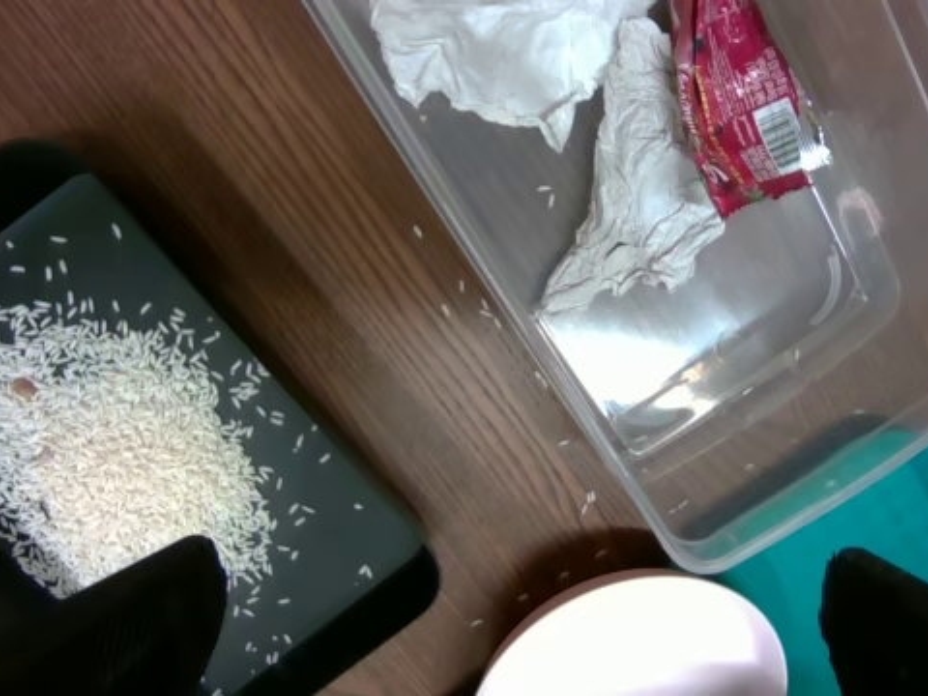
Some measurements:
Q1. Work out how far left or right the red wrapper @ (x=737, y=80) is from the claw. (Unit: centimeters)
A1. right by 9.4

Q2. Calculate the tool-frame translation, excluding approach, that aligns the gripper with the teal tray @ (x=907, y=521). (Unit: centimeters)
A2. right by 23.3; down by 18.9

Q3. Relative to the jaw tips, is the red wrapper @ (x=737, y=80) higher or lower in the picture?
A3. higher

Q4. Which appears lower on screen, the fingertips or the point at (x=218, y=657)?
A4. the point at (x=218, y=657)

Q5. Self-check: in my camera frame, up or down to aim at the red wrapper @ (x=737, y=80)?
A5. up

